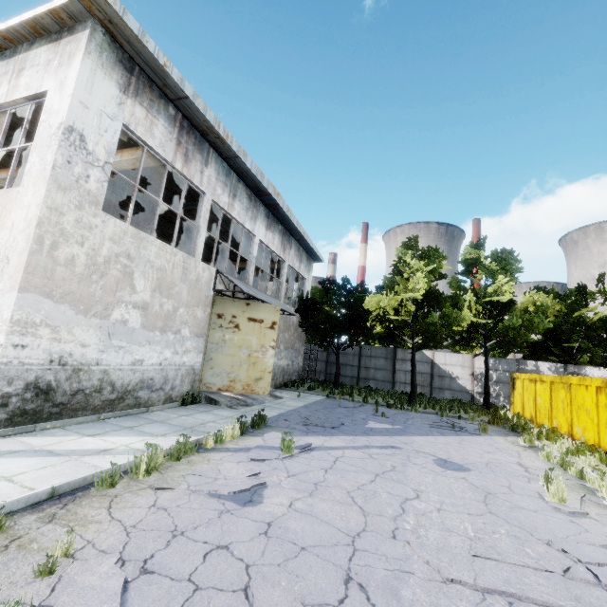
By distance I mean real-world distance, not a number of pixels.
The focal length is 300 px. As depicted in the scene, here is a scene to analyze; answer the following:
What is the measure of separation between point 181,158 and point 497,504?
12.7 meters

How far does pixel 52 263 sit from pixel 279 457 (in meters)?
6.78

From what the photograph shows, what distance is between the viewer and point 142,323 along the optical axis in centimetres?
937

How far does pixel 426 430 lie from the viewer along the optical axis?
11547 millimetres

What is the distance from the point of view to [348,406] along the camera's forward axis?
15.1 m

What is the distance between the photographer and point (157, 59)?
8531mm

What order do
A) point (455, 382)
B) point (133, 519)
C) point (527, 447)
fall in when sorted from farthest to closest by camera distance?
point (455, 382)
point (527, 447)
point (133, 519)

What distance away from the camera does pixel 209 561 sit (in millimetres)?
3244

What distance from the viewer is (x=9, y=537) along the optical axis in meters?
3.25

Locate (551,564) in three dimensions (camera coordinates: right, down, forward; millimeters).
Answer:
(3119, 3286, 3816)

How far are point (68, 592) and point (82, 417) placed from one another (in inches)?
232

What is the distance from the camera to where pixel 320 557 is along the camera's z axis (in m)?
3.51

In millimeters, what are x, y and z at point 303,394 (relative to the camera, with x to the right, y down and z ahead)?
(28, 5391, 18062)

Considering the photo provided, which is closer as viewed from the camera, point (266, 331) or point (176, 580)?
point (176, 580)

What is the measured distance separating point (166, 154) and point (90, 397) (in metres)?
7.68

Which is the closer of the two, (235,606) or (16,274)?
(235,606)

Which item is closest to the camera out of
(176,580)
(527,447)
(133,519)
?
(176,580)

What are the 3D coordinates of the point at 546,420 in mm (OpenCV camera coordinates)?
(11228, 5406, 14008)

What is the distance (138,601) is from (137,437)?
4.89 meters

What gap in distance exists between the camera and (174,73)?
360 inches

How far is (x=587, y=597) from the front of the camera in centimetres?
334

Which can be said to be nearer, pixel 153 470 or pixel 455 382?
pixel 153 470

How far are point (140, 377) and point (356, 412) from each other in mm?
9035
